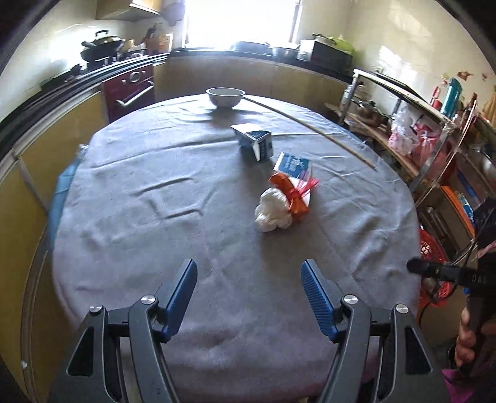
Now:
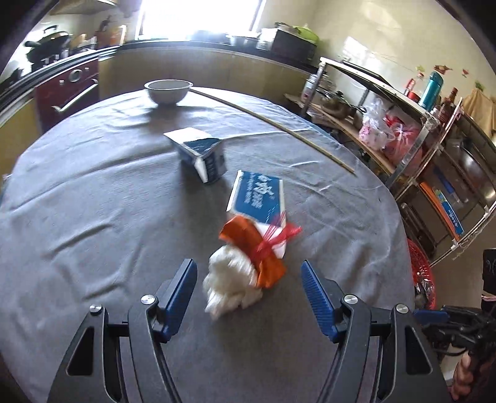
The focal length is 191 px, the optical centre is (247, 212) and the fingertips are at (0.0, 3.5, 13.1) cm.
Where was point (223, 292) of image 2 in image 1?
[267, 214]
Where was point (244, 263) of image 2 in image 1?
[282, 196]
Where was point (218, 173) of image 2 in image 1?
[267, 155]
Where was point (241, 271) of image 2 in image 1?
[280, 199]
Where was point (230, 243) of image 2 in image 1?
[274, 186]
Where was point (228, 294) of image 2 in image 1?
[270, 217]
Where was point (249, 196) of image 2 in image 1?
[287, 164]
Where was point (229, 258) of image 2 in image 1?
[273, 192]
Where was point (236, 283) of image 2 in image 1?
[276, 207]
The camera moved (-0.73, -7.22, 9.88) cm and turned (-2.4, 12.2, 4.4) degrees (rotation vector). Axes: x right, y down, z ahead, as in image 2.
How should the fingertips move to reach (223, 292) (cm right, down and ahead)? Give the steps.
Match in image 1: (267, 214)
Lens distortion: too large to triangulate
Estimated depth ≈ 14.2 cm
Right of the camera ≈ -1.9 cm
Down from the camera ≈ 6.4 cm
Offset = (right, down, depth) - fingertips = (-1.9, 6.4, 14.2) - (0.0, 3.5, 13.1) = (-1.9, 2.9, 1.1) cm
If I closed now, would that point be between the fingertips? no
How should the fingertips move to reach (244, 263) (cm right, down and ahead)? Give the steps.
Match in image 1: (282, 196)
Lens distortion: small
With the camera's turn undone = (282, 196) rotated by (2.4, -12.2, -4.4) degrees = (239, 187)
Shift in y = 187 - 263 = -76 px
Pixels from centre = 187 - 212 = -25 px
Depth = (focal length · move down - pixels from centre · move ahead) / shift = (191 · (-7.22) - (-25) · 9.88) / (-76) = (-1379.02 - (-247)) / (-76) = -1132.02 / (-76) = 14.9 cm
Right of the camera = (x - centre x) · depth / focal length = (244 - 247) · 14.9 / 191 = -0.2 cm
Down from the camera = (y - centre y) · depth / focal length = (263 - 212) · 14.9 / 191 = 4.0 cm
Offset = (right, down, depth) - fingertips = (-0.2, 4.0, 14.9) - (0.0, 3.5, 13.1) = (-0.2, 0.5, 1.8) cm
If I closed now, would that point be between the fingertips? no
